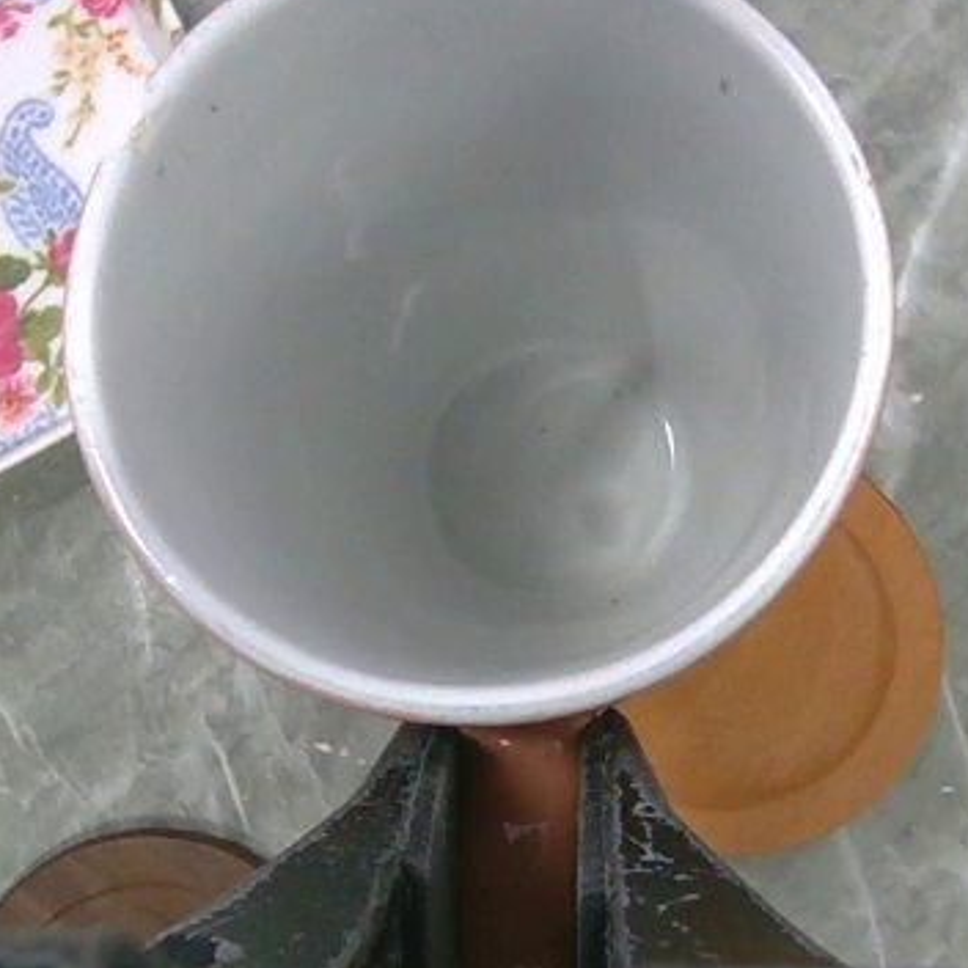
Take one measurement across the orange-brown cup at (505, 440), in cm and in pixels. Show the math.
Real span ~ 7.5 cm
Edge pixels: (88, 203), (775, 593)
Span in pixels = sqrt((775 - 88)**2 + (593 - 203)**2) = 790 px
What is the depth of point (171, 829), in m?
0.258
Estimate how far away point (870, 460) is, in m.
0.257
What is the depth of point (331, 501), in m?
0.153
